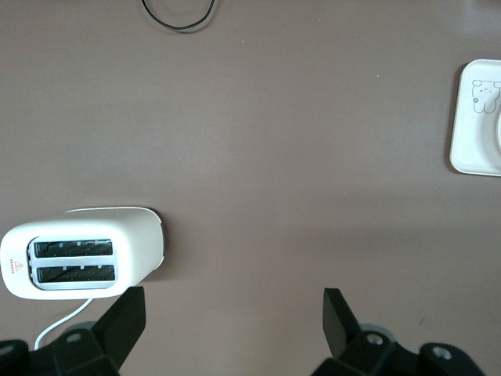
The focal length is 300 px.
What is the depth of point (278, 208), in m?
0.622
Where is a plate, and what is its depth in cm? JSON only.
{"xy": [475, 150], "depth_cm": 59.9}
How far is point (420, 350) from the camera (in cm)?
10.1
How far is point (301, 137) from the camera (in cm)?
61.2
